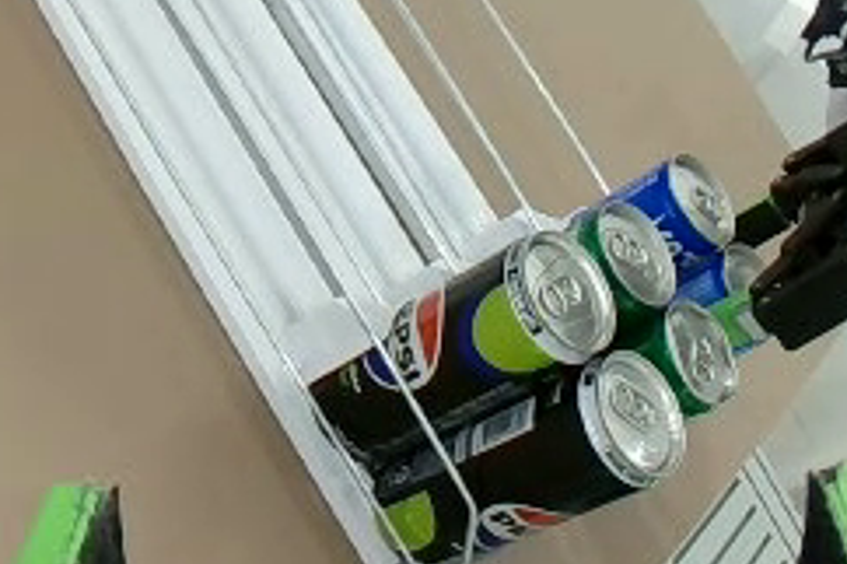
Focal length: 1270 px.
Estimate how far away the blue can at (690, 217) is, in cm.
62.9
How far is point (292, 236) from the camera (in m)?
0.61
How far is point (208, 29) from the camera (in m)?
0.65
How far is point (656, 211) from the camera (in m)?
0.60
